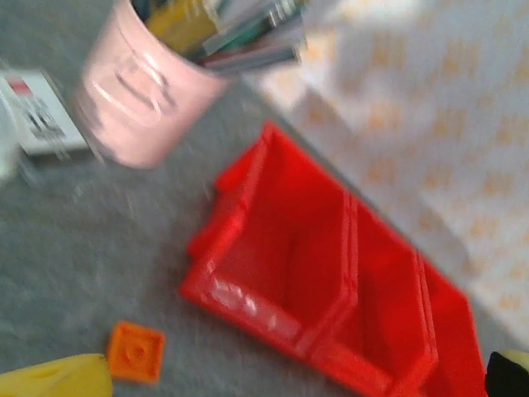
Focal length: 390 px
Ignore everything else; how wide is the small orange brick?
35 mm.
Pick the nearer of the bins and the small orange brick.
The small orange brick.
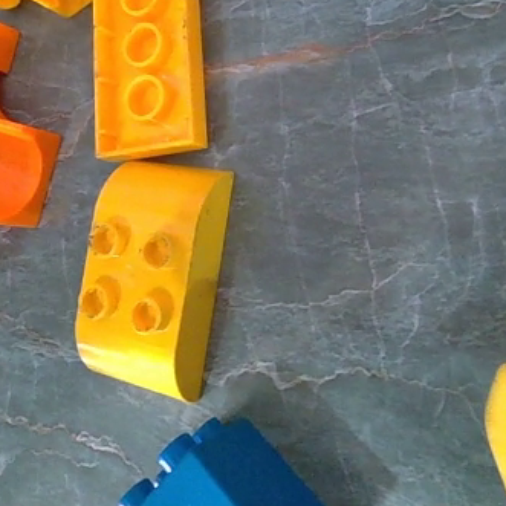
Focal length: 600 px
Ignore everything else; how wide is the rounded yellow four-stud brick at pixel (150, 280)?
36 mm.
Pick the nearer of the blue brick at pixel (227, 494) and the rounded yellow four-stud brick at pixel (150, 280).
The blue brick.
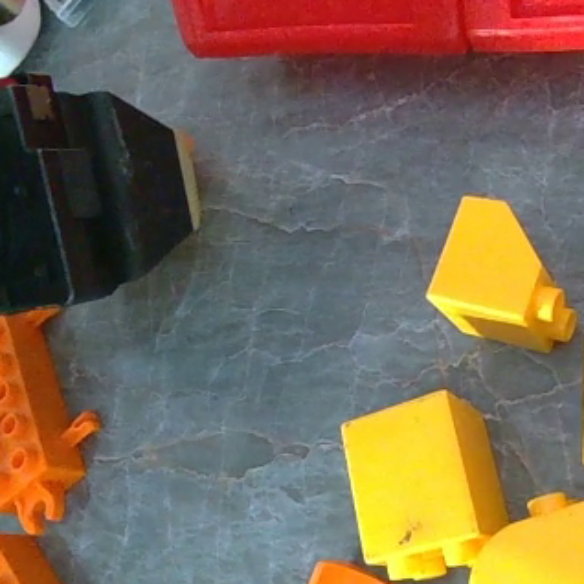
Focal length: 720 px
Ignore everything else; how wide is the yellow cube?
42 mm.
